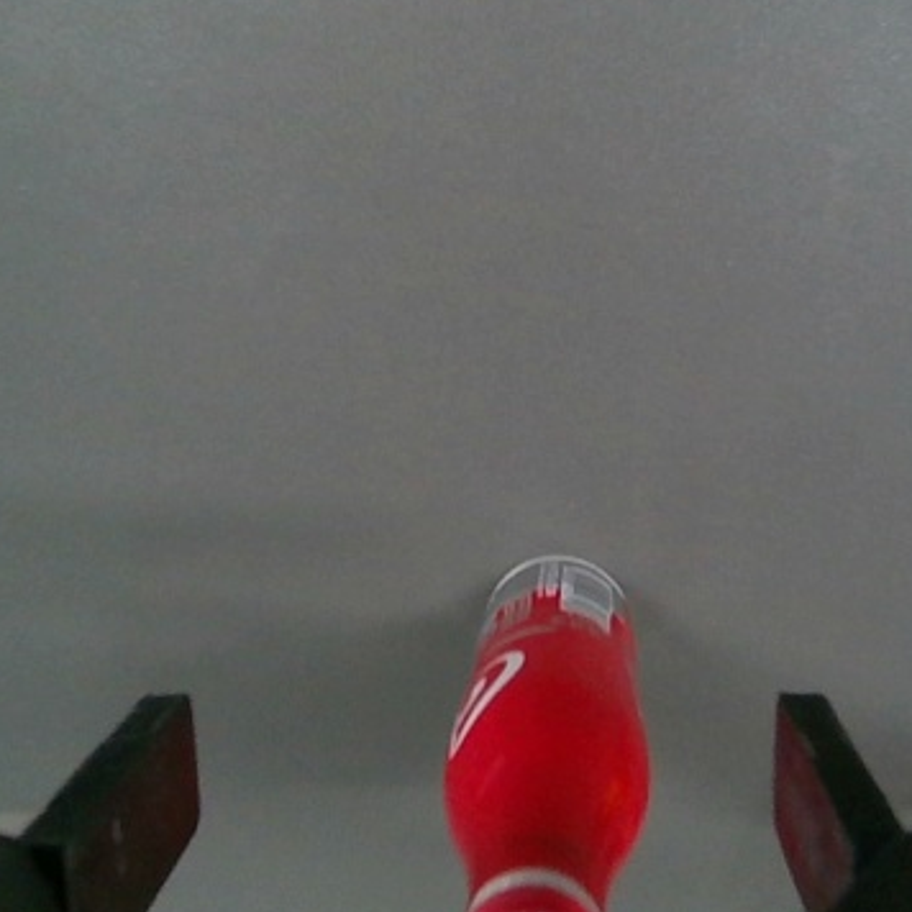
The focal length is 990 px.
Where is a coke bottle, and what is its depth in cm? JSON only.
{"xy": [544, 785], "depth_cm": 22.3}
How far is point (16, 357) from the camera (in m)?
0.349
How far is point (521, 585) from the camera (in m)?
0.333
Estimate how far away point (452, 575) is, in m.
0.356
